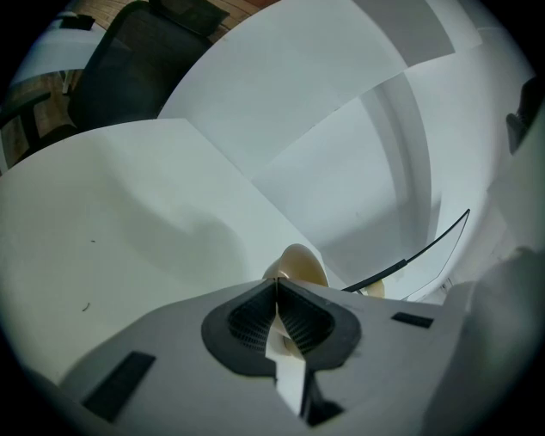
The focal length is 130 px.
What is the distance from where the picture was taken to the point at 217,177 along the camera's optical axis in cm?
28.5

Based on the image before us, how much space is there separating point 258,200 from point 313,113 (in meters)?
0.301

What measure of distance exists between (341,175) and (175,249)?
672 mm

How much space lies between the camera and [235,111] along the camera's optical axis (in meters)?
0.293

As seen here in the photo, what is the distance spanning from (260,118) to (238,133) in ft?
0.255

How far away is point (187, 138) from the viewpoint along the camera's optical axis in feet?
0.844

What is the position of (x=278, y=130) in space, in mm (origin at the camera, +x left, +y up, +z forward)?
(-16, 248, 325)

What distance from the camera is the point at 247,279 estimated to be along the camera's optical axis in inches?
8.09

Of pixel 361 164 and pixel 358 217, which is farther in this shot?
pixel 358 217

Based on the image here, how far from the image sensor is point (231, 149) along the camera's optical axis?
1.167 ft

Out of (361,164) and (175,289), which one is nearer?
(175,289)

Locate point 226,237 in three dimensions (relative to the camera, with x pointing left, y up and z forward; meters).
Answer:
(0.081, -0.035, 0.221)

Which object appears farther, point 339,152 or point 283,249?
point 339,152

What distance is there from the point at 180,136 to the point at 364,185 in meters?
0.782

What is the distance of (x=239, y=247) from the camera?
23.4 centimetres

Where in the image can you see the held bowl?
(297, 260)

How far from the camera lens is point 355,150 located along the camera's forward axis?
1.613 feet

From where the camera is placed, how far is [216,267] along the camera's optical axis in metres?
0.174
